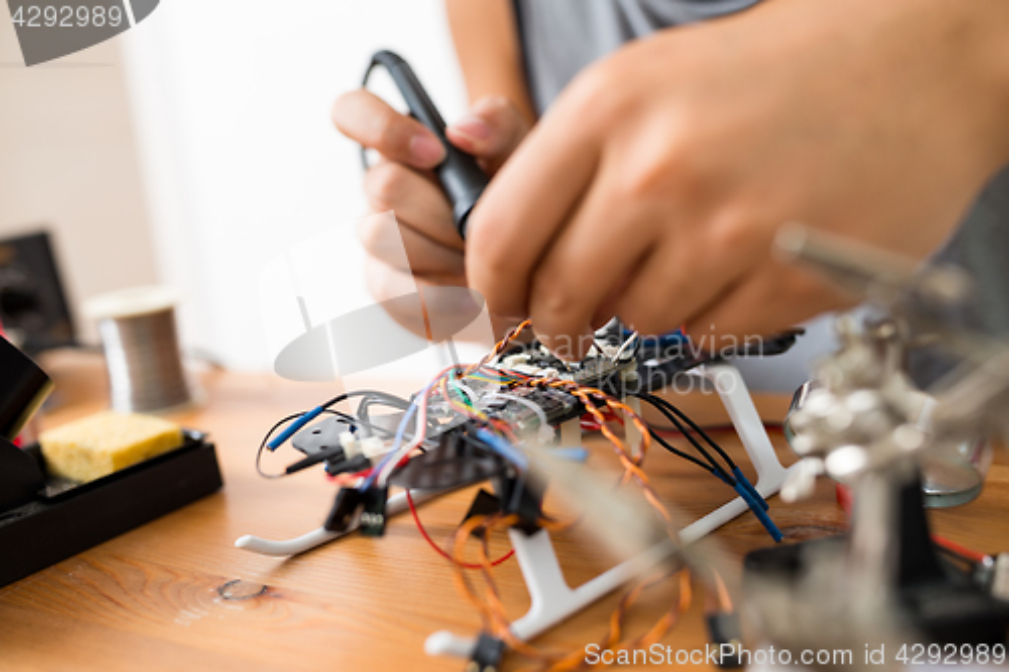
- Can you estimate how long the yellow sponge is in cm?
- 6.2 centimetres
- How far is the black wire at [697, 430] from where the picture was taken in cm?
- 37.6 centimetres
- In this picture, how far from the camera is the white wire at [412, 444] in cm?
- 31.6 centimetres
